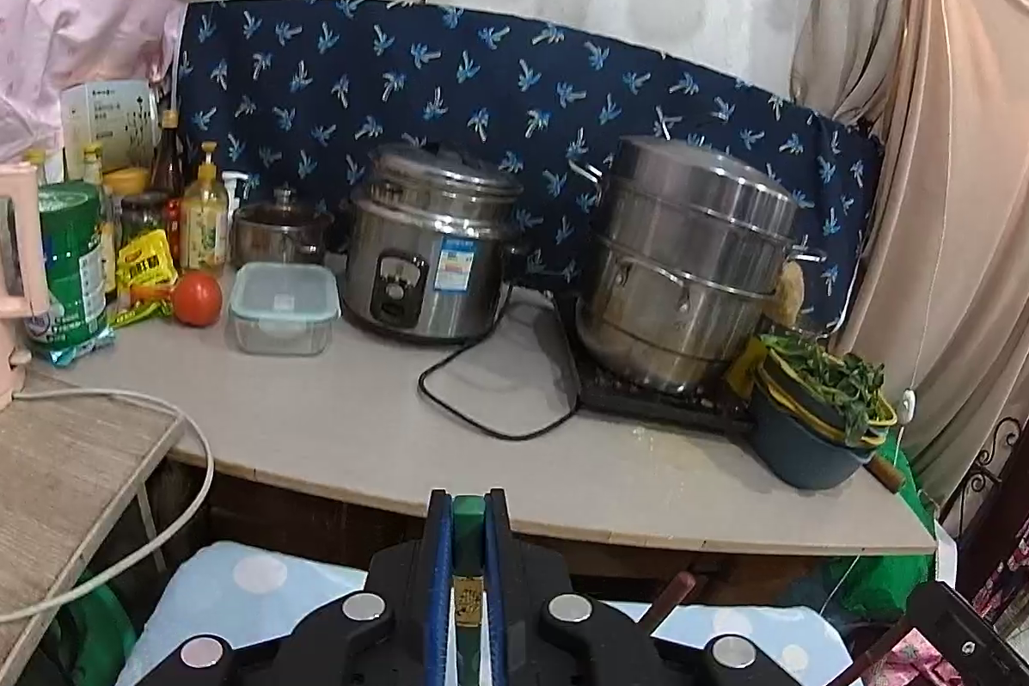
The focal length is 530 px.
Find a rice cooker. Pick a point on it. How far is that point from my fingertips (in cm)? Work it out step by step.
Where the fingertips would meet: at (466, 503), depth ≈ 13.1 cm
Rice cooker: at (437, 252), depth ≈ 68.7 cm
Ahead = object depth - fingertip depth = 68.7 - 13.1 = 55.6 cm
Right of the fingertips ≈ -4.0 cm
Down from the fingertips ≈ -18.5 cm
Total distance = sqrt(ahead^2 + right^2 + down^2) = sqrt(55.6^2 + (-4.0)^2 + (-18.5)^2) = 58.7 cm
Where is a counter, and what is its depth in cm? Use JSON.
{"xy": [381, 428], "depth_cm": 57.9}
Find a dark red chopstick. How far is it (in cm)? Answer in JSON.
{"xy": [669, 604], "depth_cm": 18.6}
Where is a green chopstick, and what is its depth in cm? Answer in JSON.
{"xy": [467, 634], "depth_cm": 11.6}
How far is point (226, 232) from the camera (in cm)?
81.2
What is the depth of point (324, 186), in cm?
96.0
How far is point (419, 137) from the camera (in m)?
0.892
